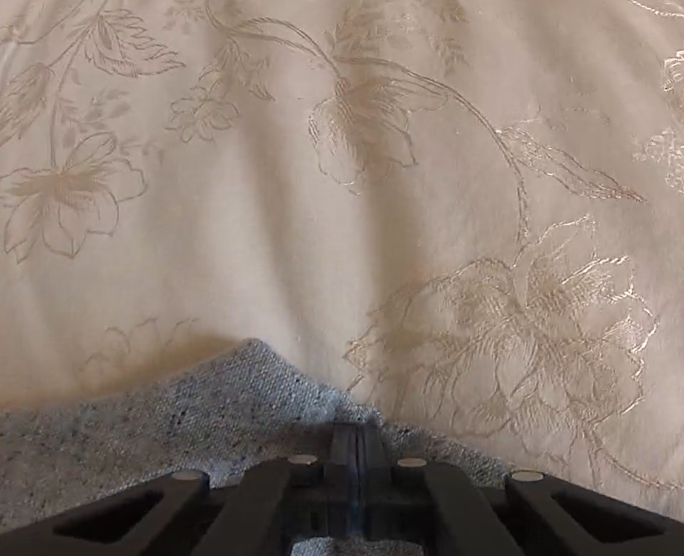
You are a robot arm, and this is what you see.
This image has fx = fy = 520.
1. depth from camera for the spot at (638, 245)
In centimeters, please. Leave out the unit.
16
2. Give the depth of the spot at (181, 188) relative to the camera. In centimeters, please. Leave out the unit.
19
3. For this image, determine the depth of the spot at (167, 162). In centimeters, please. Leave out the unit.
20
